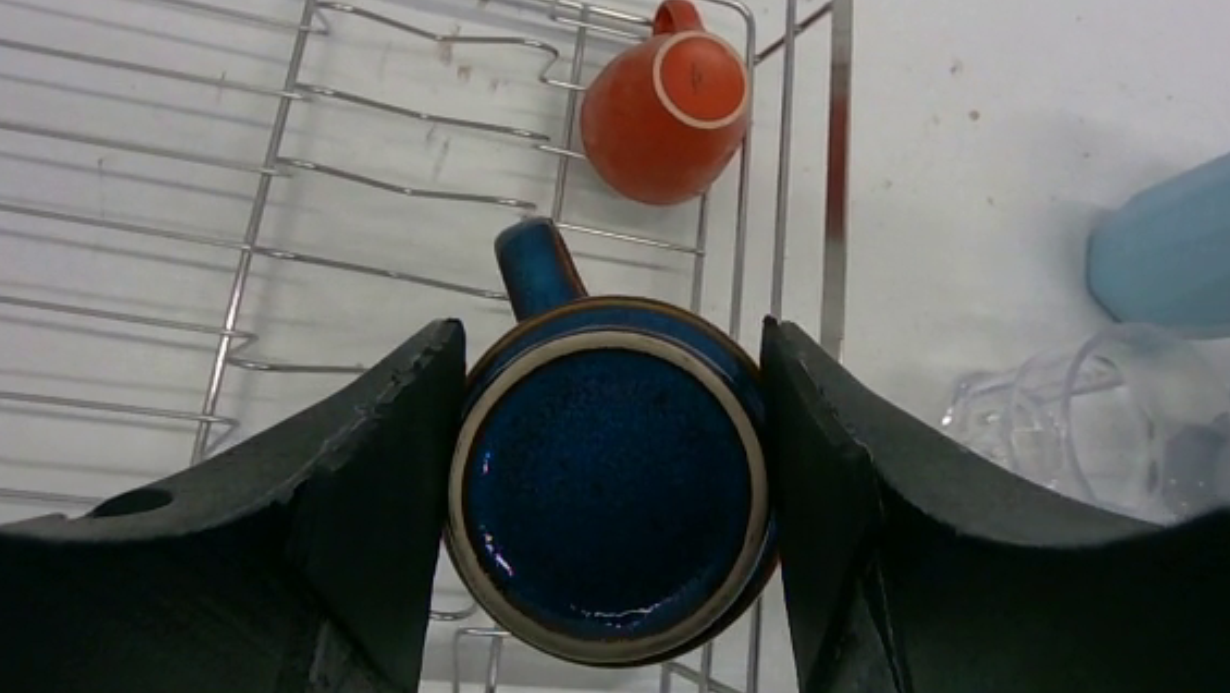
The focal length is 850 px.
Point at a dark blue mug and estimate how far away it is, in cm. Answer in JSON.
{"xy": [610, 508], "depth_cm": 12.4}
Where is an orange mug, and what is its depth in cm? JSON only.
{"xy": [669, 114], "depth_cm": 29.9}
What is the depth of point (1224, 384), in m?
0.43
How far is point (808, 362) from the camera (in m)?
0.12
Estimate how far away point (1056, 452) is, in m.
0.39
